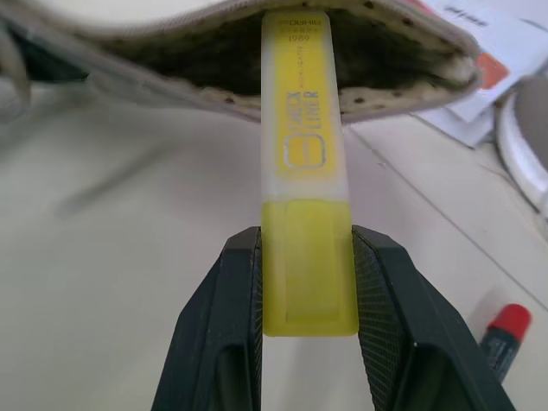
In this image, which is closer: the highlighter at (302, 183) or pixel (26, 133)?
the highlighter at (302, 183)
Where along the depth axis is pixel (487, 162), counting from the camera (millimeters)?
~333 millimeters
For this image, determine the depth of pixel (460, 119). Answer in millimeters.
~338 millimeters
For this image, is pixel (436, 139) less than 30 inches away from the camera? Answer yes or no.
yes
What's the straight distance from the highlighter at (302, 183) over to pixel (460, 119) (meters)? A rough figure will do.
~0.31 meters
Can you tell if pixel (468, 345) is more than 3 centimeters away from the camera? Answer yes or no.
yes
